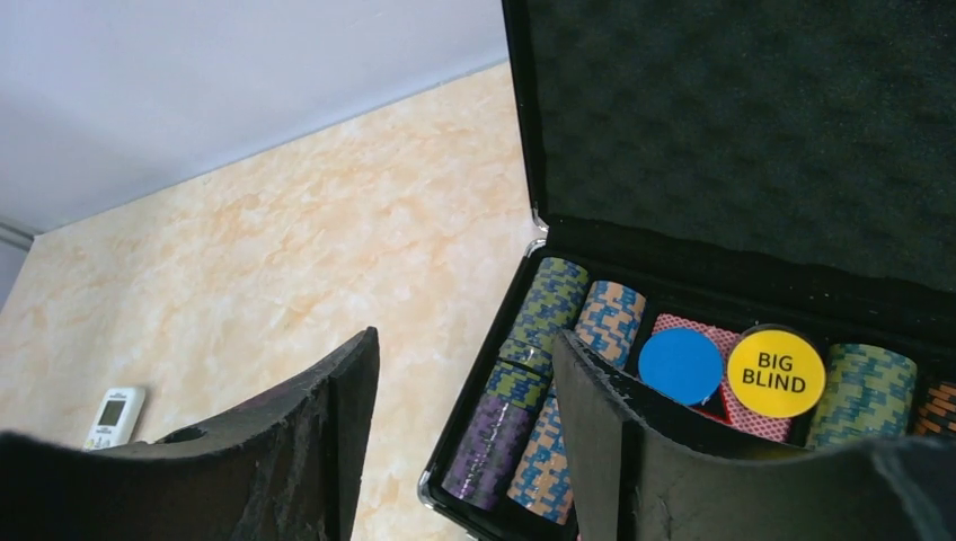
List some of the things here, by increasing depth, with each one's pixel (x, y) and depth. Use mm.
- poker chip: [868, 391]; 251 mm
- yellow big blind button: [775, 373]; 280 mm
- black poker chip case: [701, 175]; 293 mm
- blue round button: [682, 364]; 310 mm
- poker chip: [609, 320]; 319 mm
- white remote control: [118, 410]; 495 mm

